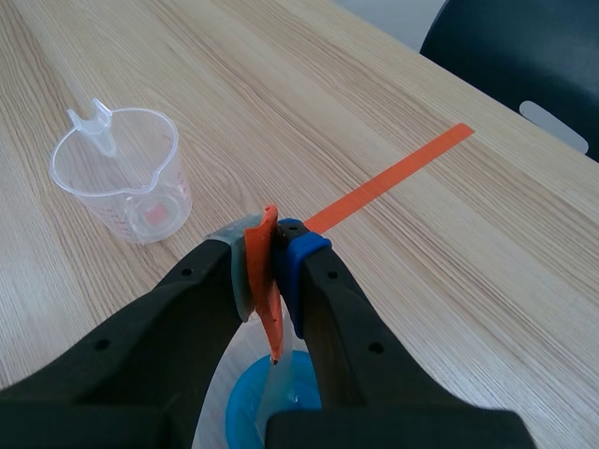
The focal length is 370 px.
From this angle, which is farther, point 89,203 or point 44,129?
point 44,129

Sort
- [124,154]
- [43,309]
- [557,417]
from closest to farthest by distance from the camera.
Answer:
[557,417] < [43,309] < [124,154]

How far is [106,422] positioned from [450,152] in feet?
1.271

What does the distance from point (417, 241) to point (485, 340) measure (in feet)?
0.309

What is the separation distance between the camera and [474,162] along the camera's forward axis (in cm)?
36.9

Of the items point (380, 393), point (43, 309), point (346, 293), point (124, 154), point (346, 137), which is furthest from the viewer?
point (346, 137)

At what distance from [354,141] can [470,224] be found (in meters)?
0.144

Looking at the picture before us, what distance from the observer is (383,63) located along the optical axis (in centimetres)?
46.4

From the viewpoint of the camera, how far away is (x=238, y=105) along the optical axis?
425 mm

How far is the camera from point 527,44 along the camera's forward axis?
0.467m

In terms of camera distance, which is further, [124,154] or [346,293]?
[124,154]

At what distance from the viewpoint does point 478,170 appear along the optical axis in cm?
36.3

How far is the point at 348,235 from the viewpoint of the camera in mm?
326

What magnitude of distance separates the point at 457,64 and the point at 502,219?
1.009ft

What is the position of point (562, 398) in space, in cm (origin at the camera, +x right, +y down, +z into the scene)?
(17.8, 12.2, 25.1)

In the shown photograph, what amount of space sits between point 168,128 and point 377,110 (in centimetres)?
23.3

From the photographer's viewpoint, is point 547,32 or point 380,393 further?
point 547,32

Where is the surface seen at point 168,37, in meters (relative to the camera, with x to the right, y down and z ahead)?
(-0.193, -0.259, 0.508)

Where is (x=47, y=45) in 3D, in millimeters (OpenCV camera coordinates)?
(-361, -248, 504)

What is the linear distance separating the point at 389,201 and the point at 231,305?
10.42 inches

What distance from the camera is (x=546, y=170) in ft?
1.184

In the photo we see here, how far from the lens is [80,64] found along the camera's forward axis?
47.9 centimetres

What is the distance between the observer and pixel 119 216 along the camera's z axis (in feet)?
0.888
